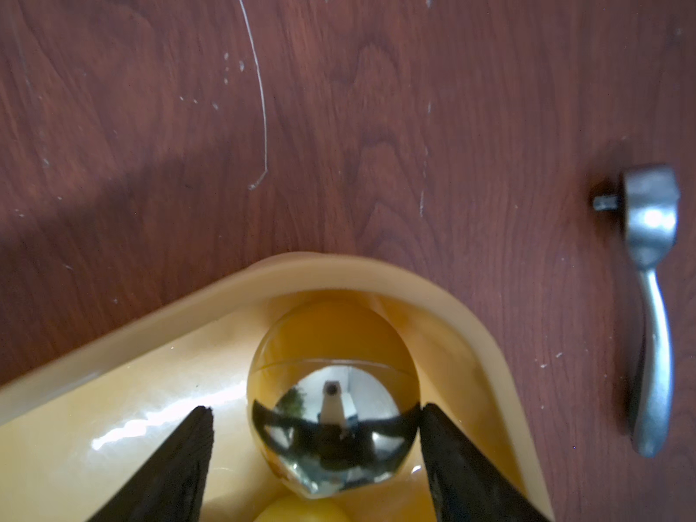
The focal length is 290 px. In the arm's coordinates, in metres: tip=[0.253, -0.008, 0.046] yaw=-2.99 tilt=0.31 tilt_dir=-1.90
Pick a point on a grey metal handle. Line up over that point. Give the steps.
Grey metal handle: at (651, 293)
Going straight down, the gripper lands at: (320, 423)
Error right in the image ≈ 0.152 m
Error up in the image ≈ 0.029 m
Image right, in the arm's axes = (cos(yaw), sin(yaw)) = (cos(-2.99), sin(-2.99)) = (-0.989, -0.151)
Image up, in the arm's axes = (-sin(yaw), cos(yaw)) = (0.151, -0.989)
Move = error right × image right + error up × image up = 0.152 × (-0.989, -0.151) + 0.029 × (0.151, -0.989) = (-0.146, -0.052) m
Target = tip + move = (0.253, -0.008) + (-0.146, -0.052) = (0.107, -0.060) m
Distance to move = √((-0.146)² + (-0.052)²) = 0.155 m
Lined up before the move (within 0.02 m)? 0.155 ≥ 0.02, so no
